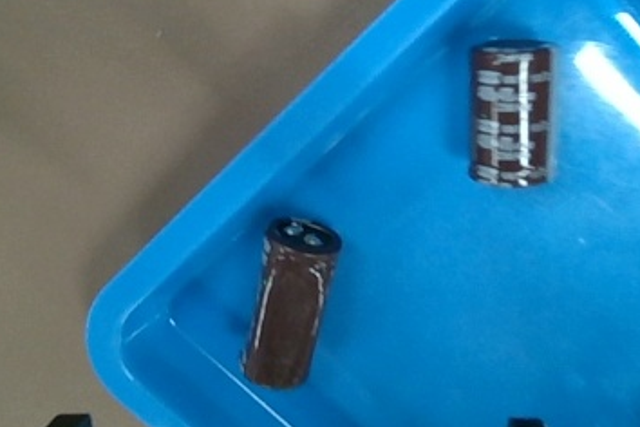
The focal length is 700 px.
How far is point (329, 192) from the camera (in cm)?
27.2
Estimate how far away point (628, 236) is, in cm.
27.0
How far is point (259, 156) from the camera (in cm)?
23.9
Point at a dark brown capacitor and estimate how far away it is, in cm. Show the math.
Location: (299, 254)
Edges: (266, 386), (307, 221)
Size in pixels = √((307 - 266)² + (386 - 221)²) = 170 px
Actual size ≈ 6.5 cm
Depth = focal length · actual size / size in pixels = 700 · 6.5 / 170 = 26.8 cm
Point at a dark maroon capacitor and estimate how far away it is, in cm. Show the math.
Location: (508, 69)
Edges: (511, 42), (511, 187)
Size in pixels = 187 - 42 = 145 px
Actual size ≈ 4.8 cm
Depth = focal length · actual size / size in pixels = 700 · 4.8 / 145 = 23.2 cm
